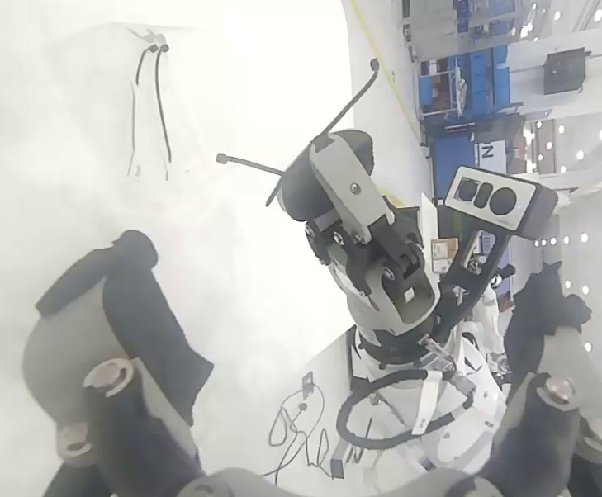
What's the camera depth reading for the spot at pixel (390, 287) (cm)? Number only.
20.4
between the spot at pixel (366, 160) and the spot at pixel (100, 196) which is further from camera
spot at pixel (100, 196)
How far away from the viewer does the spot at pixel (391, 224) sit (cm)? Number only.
18.7
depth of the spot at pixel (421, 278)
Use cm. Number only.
20.3
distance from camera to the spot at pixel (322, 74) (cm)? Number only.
59.2
